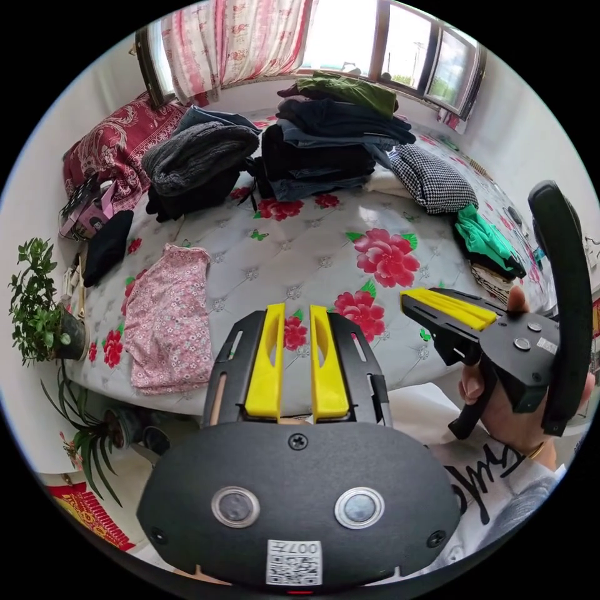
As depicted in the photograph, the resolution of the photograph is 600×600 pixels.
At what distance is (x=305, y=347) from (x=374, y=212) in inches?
22.55

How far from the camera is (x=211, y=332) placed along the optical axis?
46.5 centimetres

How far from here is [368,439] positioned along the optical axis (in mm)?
47

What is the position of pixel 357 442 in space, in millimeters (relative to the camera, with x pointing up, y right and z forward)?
(-46, 18, 47)

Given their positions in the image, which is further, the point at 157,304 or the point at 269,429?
the point at 157,304

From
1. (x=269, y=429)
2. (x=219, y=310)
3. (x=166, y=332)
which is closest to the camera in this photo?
(x=269, y=429)

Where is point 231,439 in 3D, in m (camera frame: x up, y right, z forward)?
(-0.044, -0.024, 0.046)

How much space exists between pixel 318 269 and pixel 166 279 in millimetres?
487

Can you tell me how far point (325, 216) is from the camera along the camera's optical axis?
599 mm

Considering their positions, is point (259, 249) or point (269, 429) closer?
point (269, 429)

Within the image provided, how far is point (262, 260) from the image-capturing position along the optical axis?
1.772ft

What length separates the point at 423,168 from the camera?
18.64 inches

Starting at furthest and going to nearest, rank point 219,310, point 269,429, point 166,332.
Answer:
point 219,310 → point 166,332 → point 269,429

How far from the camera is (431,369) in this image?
1.399ft

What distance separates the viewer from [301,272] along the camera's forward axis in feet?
1.736

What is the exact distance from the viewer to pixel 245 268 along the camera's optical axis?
0.530m

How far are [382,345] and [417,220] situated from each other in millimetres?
558

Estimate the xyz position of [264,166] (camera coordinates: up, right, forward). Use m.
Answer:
(0.553, -0.154, 0.560)

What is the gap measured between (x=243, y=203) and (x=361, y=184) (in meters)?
0.497

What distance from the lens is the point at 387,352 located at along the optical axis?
45.6 centimetres

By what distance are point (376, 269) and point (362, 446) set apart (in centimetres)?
56.1

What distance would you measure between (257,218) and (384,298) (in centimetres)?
52.5

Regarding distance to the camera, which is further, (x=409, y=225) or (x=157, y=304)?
(x=409, y=225)
